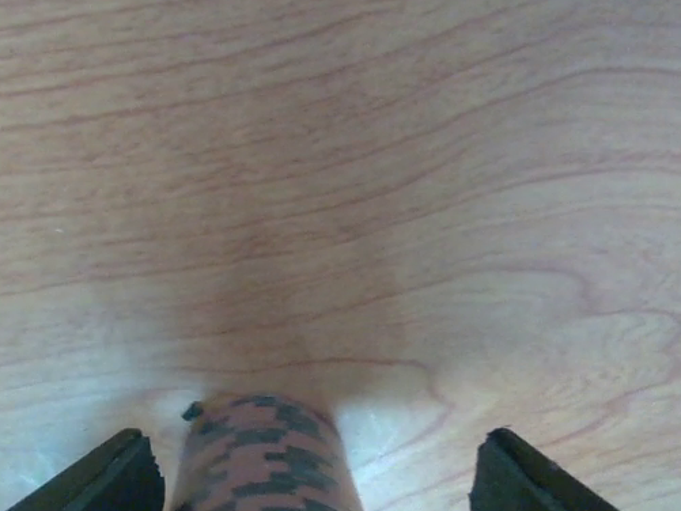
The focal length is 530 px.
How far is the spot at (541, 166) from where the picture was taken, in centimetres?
12.4 cm
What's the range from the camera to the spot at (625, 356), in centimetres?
13.4 cm
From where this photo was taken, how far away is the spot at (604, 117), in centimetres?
12.4 cm
